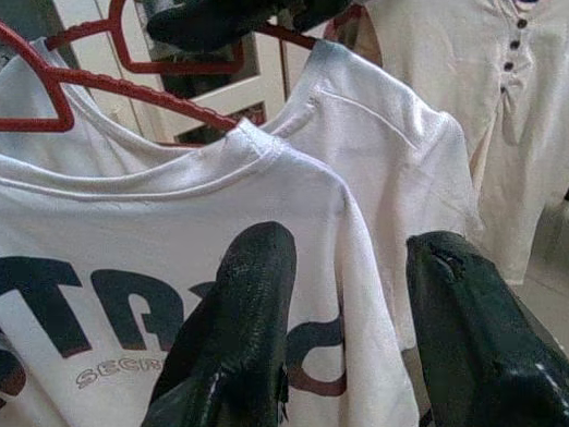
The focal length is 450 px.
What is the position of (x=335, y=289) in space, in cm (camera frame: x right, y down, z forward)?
(3.3, 4.9, 28.3)

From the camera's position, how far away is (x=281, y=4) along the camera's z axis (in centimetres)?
21.3

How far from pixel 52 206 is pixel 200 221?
0.081 metres

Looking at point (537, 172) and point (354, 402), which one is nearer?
point (354, 402)

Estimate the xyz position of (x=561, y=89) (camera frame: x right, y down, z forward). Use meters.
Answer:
(0.341, -0.152, 0.519)

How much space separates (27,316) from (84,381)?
0.082 m

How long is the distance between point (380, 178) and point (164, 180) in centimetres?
13.3

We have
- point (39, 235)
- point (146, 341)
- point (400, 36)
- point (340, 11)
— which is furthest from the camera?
point (400, 36)

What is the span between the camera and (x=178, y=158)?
0.238 metres

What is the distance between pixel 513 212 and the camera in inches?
24.89

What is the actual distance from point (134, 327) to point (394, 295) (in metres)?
0.192

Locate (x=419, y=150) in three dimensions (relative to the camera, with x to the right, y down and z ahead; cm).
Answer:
(8.1, -3.8, 26.2)

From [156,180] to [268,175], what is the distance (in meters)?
0.060

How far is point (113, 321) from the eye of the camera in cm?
32.7

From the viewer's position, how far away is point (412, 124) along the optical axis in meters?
0.256

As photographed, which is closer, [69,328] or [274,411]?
[274,411]

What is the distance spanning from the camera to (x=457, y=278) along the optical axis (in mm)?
73

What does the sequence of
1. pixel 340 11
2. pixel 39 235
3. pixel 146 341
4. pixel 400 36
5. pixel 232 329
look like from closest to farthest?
pixel 232 329 → pixel 340 11 → pixel 39 235 → pixel 146 341 → pixel 400 36

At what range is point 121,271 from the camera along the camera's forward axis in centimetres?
29.2

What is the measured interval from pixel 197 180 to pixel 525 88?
1.534ft

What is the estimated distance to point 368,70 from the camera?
248mm

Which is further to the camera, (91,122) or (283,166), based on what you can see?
(91,122)

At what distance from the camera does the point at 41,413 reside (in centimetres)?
39.0
